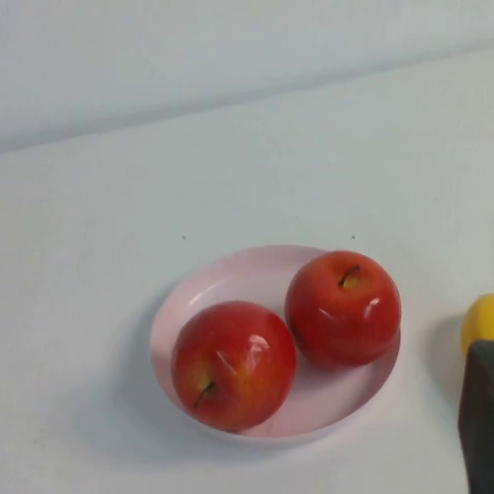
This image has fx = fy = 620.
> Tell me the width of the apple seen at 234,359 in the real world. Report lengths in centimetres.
Best guess: 7.5 cm.
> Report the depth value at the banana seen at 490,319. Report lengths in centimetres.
Roughly 41.5 cm.
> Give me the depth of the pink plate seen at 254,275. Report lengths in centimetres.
51.7 cm or so.
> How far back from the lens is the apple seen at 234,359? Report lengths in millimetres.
The apple seen at 234,359 sits about 364 mm away.
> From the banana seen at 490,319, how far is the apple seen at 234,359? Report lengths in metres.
Roughly 0.175 m in a straight line.
